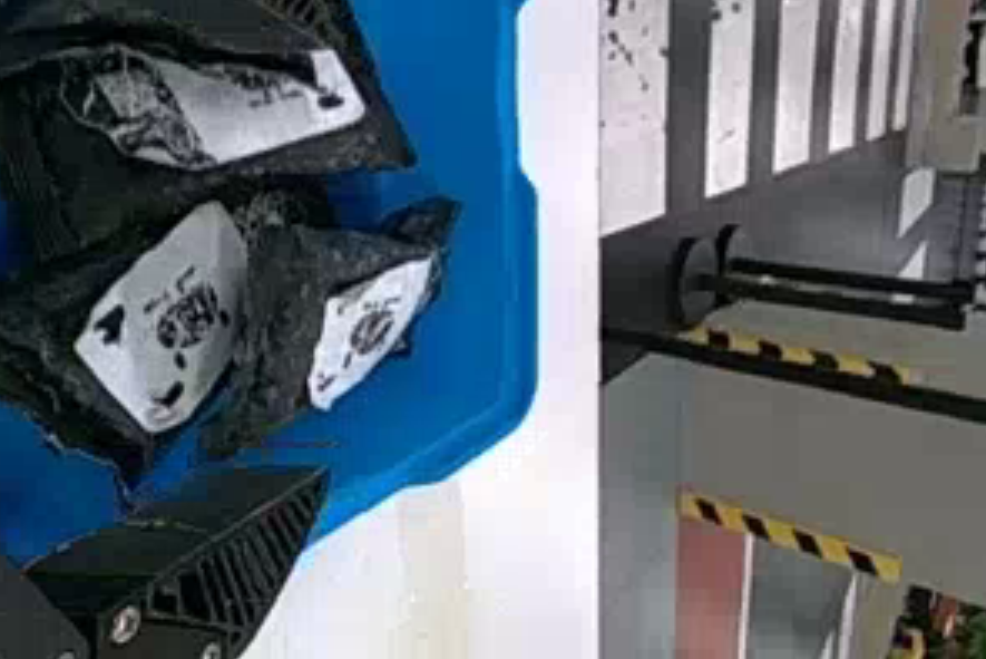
<question>Determine whether the white label near column 155, row 346 is wider than 9 cm.
A: No B: Yes</question>
<answer>A</answer>
<question>Distance between the white label near column 155, row 346 and the black packet near column 312, row 265 please
A: 3.5 cm B: 5.6 cm</question>
<answer>B</answer>
